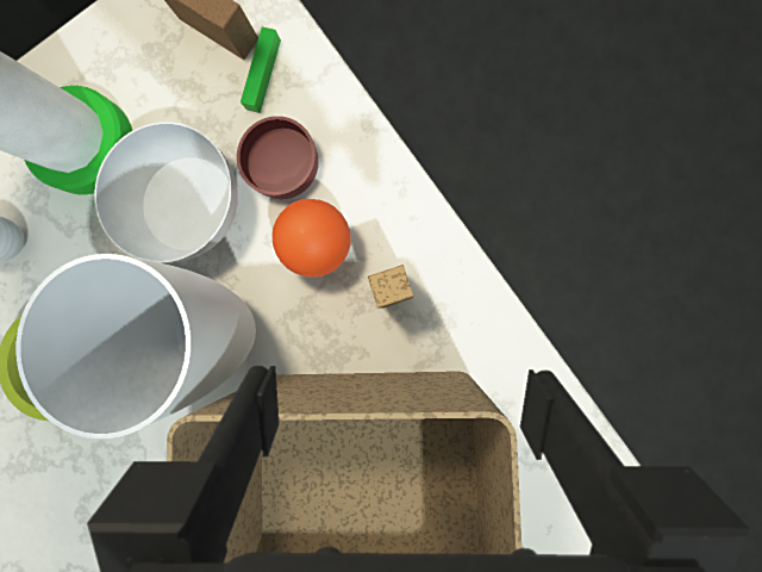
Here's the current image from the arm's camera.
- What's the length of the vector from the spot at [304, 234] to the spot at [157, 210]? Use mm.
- 155 mm
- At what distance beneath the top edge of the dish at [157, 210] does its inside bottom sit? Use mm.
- 37 mm
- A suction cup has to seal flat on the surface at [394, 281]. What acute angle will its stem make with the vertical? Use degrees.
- 0 degrees
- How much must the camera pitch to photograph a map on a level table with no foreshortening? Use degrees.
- 5 degrees
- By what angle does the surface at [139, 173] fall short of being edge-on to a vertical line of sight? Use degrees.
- 29 degrees
